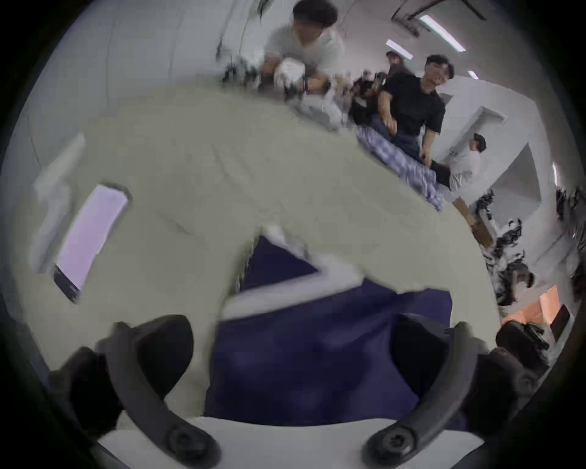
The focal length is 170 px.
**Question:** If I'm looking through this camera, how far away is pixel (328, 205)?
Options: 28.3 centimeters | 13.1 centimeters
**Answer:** 28.3 centimeters

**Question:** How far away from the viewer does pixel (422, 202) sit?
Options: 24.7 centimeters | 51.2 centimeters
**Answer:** 51.2 centimeters

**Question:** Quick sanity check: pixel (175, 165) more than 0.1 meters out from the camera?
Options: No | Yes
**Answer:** Yes

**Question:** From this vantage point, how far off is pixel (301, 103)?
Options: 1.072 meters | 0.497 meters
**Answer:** 0.497 meters

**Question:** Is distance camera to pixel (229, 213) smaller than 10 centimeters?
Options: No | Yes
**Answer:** No

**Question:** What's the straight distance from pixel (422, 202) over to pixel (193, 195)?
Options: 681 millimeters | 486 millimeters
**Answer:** 681 millimeters

